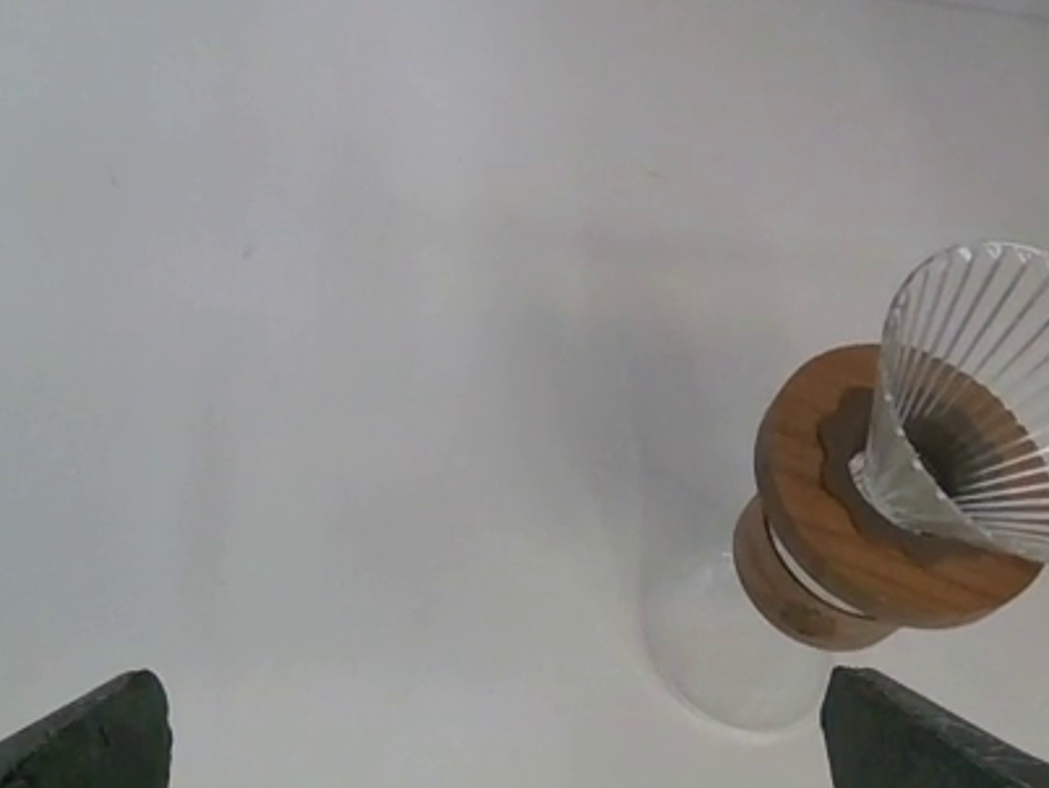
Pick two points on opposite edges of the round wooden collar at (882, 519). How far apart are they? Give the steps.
True size ≈ 9.2 cm
Edge pixels: (783, 387), (961, 625)
Size in the image = √((961 − 783)² + (625 − 387)²) = 297 px
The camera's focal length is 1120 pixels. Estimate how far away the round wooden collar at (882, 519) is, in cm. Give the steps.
Depth = focal length × true size ÷ size in the image = 1120 × 9.2 ÷ 297 = 34.7 cm
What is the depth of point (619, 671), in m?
0.465
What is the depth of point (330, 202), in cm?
54.3
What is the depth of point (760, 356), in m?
0.555
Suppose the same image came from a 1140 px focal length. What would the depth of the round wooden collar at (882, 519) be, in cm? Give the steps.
Depth = focal length × true size ÷ size in the image = 1140 × 9.2 ÷ 297 = 35.3 cm
